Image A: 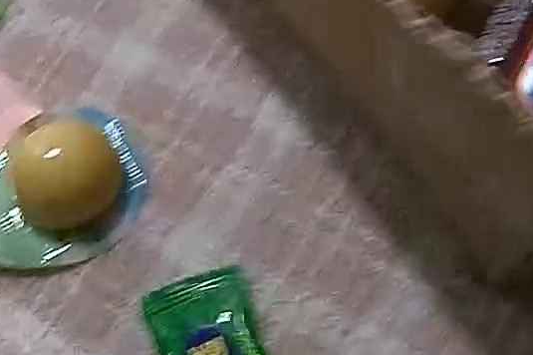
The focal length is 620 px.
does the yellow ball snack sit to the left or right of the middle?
left
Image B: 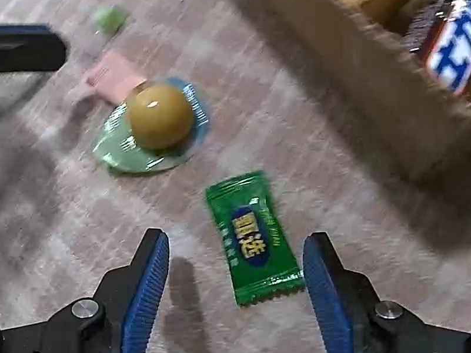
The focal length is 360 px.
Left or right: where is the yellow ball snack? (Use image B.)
left
